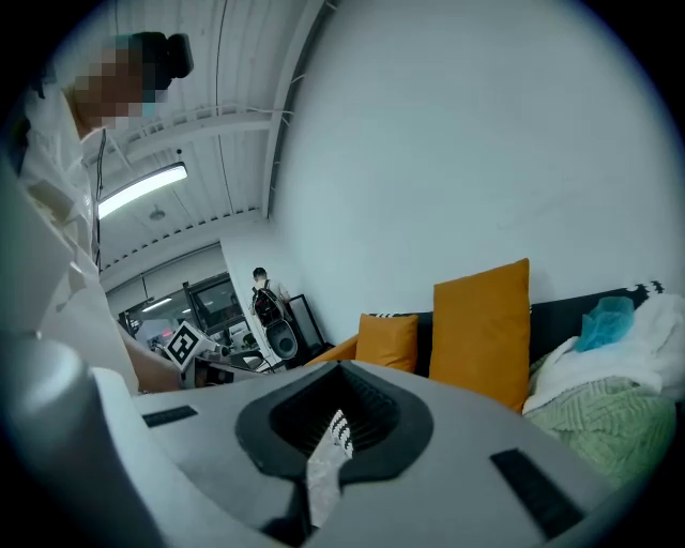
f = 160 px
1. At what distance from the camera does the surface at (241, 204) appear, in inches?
About 81.4 inches
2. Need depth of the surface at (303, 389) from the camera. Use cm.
About 7.0 centimeters
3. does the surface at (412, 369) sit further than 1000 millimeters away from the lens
No
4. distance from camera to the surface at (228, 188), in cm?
About 169.3 centimeters
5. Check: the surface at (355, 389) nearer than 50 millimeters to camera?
No
